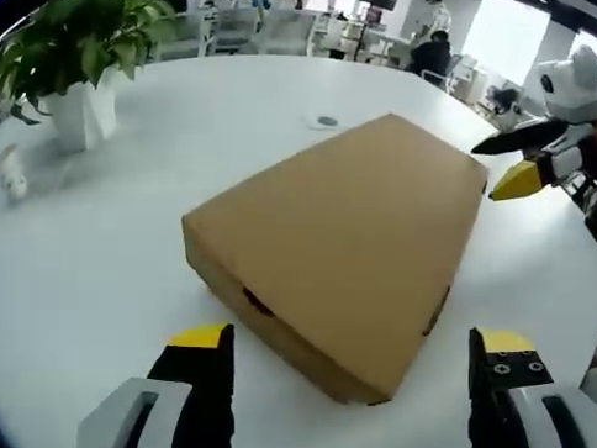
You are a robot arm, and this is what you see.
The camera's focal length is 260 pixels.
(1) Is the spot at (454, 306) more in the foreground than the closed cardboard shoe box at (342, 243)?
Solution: No
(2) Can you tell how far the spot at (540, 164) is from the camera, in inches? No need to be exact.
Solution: Approx. 6 in
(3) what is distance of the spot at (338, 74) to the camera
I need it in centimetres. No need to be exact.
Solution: Approx. 72 cm
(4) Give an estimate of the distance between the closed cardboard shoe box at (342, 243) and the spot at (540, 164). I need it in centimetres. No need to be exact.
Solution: Approx. 18 cm
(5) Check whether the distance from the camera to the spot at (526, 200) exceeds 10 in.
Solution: Yes
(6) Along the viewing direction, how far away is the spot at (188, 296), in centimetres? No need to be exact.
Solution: Approx. 21 cm
